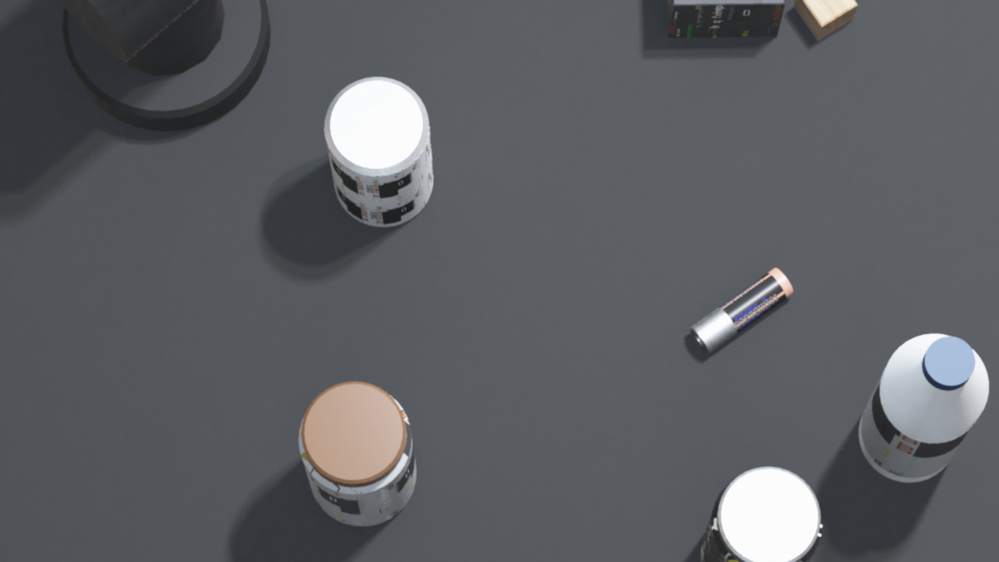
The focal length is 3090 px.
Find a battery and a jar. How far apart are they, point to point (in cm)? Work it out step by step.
Battery: at (741, 310), depth ≈ 201.4 cm
Jar: at (763, 519), depth ≈ 186.1 cm
Offset across the image ≈ 12.5 cm
Depth offset = 201.4 - 186.1 = 15.3 cm
Total distance = √(offset across the image² + depth offset²) = √(12.5² + 15.3²) = 19.8 cm
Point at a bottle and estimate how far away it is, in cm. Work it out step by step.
Position in the image: (923, 407)
Opposite edges: (879, 380), (966, 435)
Span in pixels = √((966 - 879)² + (435 - 380)²) = 103 px
Real span ≈ 6.3 cm
Distance = focal length × real span / span in pixels = 3090 × 6.3 / 103 = 189.0 cm
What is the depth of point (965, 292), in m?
2.039
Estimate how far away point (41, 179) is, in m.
2.061
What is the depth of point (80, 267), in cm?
204.5
